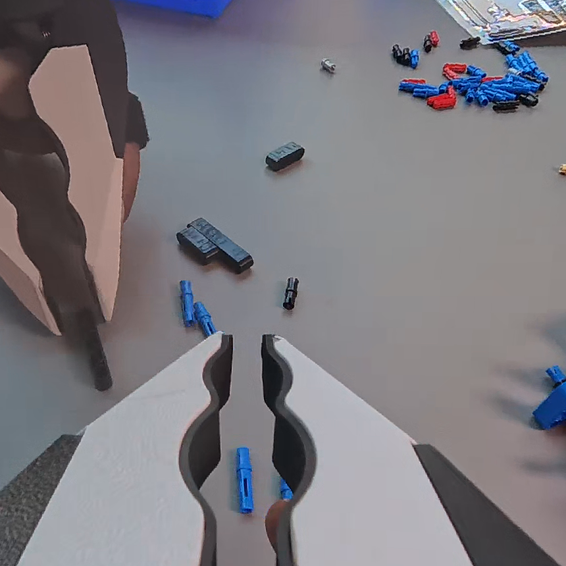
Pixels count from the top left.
Is the point at 507,117 less than 0.8 m from the camera? -> Yes
Based on this photo, what's the distance between the point at 321,353 and the point at 507,117? -> 0.237 m
So how far away from us is the point at 110,303 in this picture? -> 0.218 m
